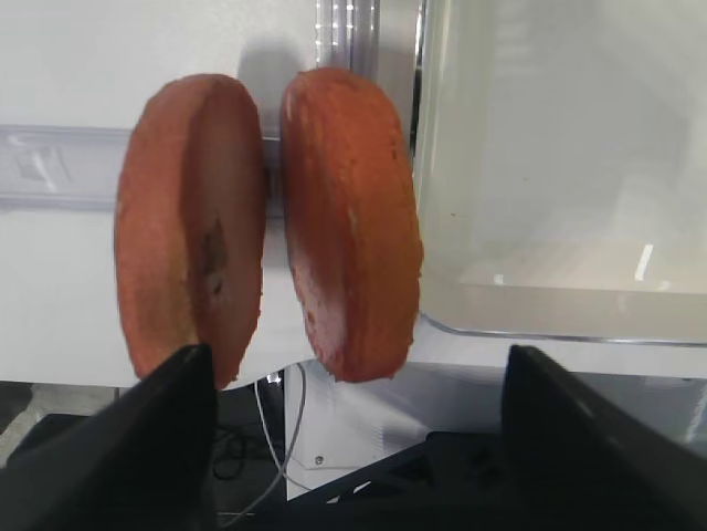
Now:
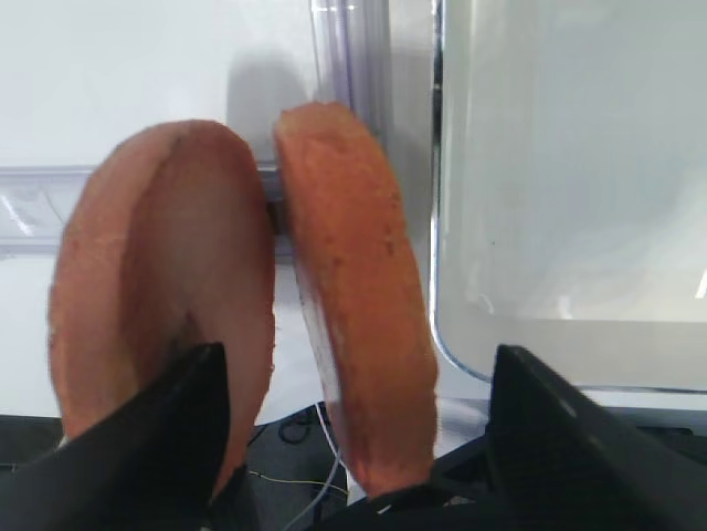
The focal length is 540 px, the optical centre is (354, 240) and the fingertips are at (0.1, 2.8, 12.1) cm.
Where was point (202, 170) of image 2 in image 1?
[230, 115]
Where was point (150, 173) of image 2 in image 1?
[201, 100]
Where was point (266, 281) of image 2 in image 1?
[259, 233]
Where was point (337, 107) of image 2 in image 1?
[345, 71]
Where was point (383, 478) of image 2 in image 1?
[374, 345]
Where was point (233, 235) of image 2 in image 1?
[244, 178]
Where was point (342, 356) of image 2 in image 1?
[354, 233]
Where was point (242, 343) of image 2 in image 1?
[241, 274]
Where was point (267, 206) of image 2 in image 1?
[264, 170]
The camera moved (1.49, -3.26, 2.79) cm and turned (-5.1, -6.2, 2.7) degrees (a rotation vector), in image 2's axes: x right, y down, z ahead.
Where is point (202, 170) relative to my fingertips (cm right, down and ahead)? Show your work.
Same point in image 1: (230, 115)
Lens distortion: small
Without the rotation = (230, 115) rotated by (5.1, 6.2, -2.7) degrees = (281, 71)
Disparity in y = 71 - 170 = -99 px
Pixels from centre = 71 - 240 = -169 px
Depth = (focal length * move down - pixels from centre * move ahead) / disparity = (540 * (-3.26) - (-169) * 2.79) / (-99) = (-1760.4 - (-471.51)) / (-99) = -1288.89 / (-99) = 13.0 cm
Right of the camera = (x - centre x) * depth / focal length = (202 - 354) * 13.0 / 540 = -3.7 cm
Down from the camera = (y - centre y) * depth / focal length = (170 - 240) * 13.0 / 540 = -1.7 cm
Offset = (right, down, depth) - fingertips = (-3.7, -1.7, 13.0) - (0.1, 2.8, 12.1) = (-3.8, -4.5, 0.9) cm
Between the fingers? no
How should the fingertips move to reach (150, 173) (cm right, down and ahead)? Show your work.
Same point in image 1: (201, 100)
Lens distortion: small
Without the rotation = (201, 100) rotated by (5.1, 6.2, -2.7) degrees = (252, 58)
Disparity in y = 58 - 173 = -115 px
Pixels from centre = 58 - 240 = -182 px
Depth = (focal length * move down - pixels from centre * move ahead) / disparity = (540 * (-3.26) - (-182) * 2.79) / (-115) = (-1760.4 - (-507.78)) / (-115) = -1252.62 / (-115) = 10.9 cm
Right of the camera = (x - centre x) * depth / focal length = (150 - 354) * 10.9 / 540 = -4.1 cm
Down from the camera = (y - centre y) * depth / focal length = (173 - 240) * 10.9 / 540 = -1.4 cm
Offset = (right, down, depth) - fingertips = (-4.1, -1.4, 10.9) - (0.1, 2.8, 12.1) = (-4.2, -4.2, -1.2) cm
Between the fingers? no
